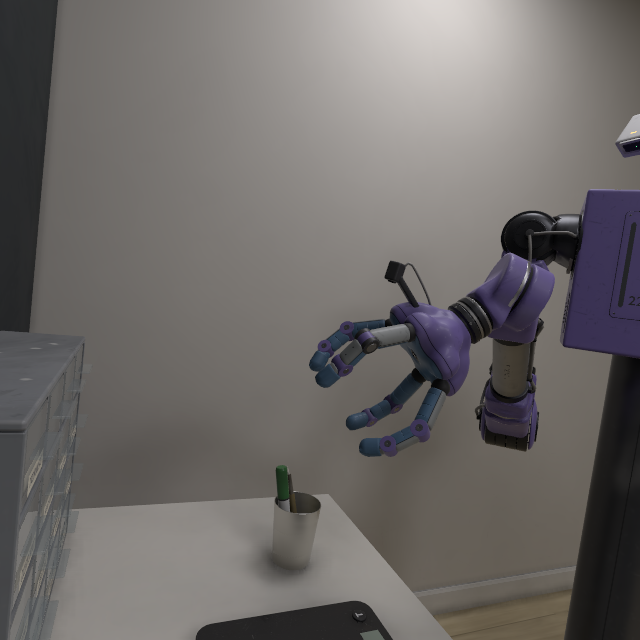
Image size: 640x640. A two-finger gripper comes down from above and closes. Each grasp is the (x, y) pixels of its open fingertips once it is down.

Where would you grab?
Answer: [[264, 527], [324, 533]]

